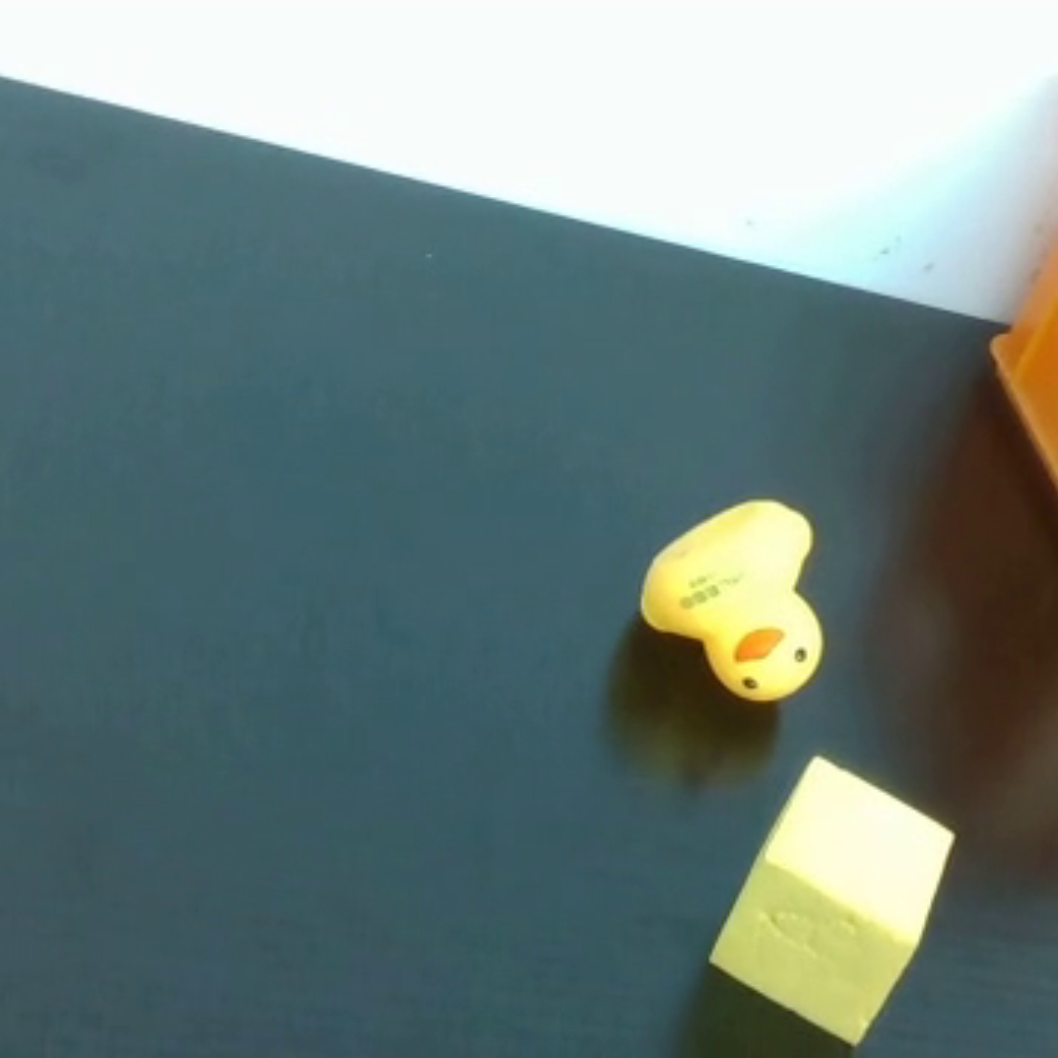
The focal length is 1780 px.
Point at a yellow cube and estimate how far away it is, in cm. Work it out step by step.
Pixel: (826, 923)
Endpoints: (782, 1003), (893, 798)
Apparent size = √((893 - 782)² + (1003 - 798)²) = 233 px
Real size ≈ 5.0 cm
Depth = focal length × real size / apparent size = 1780 × 5.0 / 233 = 38.2 cm
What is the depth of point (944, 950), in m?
0.42
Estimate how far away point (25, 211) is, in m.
0.54
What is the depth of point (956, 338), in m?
0.68
